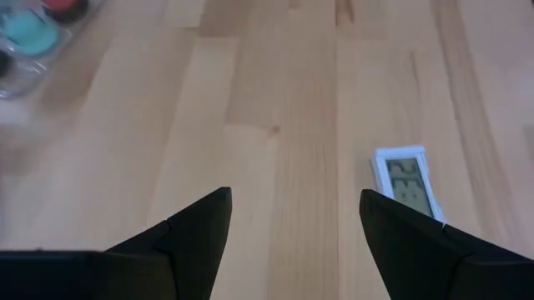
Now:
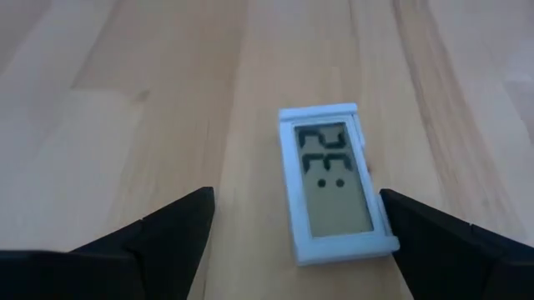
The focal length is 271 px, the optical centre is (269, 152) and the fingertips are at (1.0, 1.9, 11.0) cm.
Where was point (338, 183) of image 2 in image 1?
[413, 196]
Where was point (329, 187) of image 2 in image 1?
[408, 198]
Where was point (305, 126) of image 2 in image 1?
[392, 159]
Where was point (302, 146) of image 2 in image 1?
[390, 172]
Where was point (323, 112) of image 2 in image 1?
[402, 151]
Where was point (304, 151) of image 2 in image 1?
[392, 175]
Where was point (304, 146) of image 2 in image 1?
[391, 172]
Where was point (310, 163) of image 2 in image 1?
[396, 183]
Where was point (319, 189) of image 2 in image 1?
[402, 199]
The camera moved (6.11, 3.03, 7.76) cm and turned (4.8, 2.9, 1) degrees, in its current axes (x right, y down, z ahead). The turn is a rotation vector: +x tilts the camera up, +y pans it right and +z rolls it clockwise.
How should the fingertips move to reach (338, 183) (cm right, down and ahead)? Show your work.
Match in image 1: (413, 196)
Lens distortion: small
Without the rotation = (413, 196) rotated by (-4.8, -2.9, -1) degrees = (399, 216)
Disparity in x = 399 − 338 = 61 px
Pixels from centre = 399 − 269 = 130 px
Depth = (focal length × move right − pixels from centre × move ahead) / disparity = (271 × 6.11 − 130 × 7.76) / 61 = (1655.81 − 1008.8) / 61 = 647.01 / 61 = 10.6 cm
Right of the camera = (x − centre x) × depth / focal length = (338 − 269) × 10.6 / 271 = 2.7 cm
Down from the camera = (y − centre y) × depth / focal length = (183 − 152) × 10.6 / 271 = 1.2 cm
From the fingertips = (right, down, depth) − fingertips = (2.7, 1.2, 10.6) − (1.0, 1.9, 11.0) = (1.7, -0.7, -0.4) cm
Between the fingers? yes
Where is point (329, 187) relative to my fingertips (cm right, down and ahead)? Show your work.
Match in image 1: (408, 198)
Lens distortion: small
Without the rotation = (408, 198) rotated by (-4.8, -2.9, -1) degrees = (394, 218)
Disparity in x = 394 − 329 = 65 px
Pixels from centre = 394 − 269 = 125 px
Depth = (focal length × move right − pixels from centre × move ahead) / disparity = (271 × 6.11 − 125 × 7.76) / 65 = (1655.81 − 970) / 65 = 685.81 / 65 = 10.6 cm
Right of the camera = (x − centre x) × depth / focal length = (329 − 269) × 10.6 / 271 = 2.3 cm
Down from the camera = (y − centre y) × depth / focal length = (187 − 152) × 10.6 / 271 = 1.4 cm
From the fingertips = (right, down, depth) − fingertips = (2.3, 1.4, 10.6) − (1.0, 1.9, 11.0) = (1.3, -0.5, -0.4) cm
Between the fingers? yes
